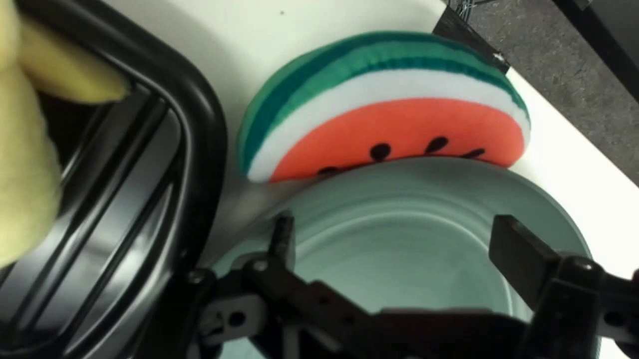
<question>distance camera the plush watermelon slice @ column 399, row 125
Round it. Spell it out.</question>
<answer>fifteen centimetres</answer>
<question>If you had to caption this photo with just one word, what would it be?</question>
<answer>Watermelon</answer>
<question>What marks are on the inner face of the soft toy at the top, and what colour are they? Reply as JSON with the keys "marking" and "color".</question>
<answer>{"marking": "seed-shaped spots", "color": "black"}</answer>
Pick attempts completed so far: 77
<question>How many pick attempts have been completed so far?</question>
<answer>77 pick attempts</answer>
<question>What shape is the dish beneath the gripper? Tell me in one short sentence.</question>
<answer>The dish is round with a curved rim.</answer>
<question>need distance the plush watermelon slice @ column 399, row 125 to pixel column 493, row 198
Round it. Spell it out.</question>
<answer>eight centimetres</answer>
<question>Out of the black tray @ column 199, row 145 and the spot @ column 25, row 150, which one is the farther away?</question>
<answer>the black tray</answer>
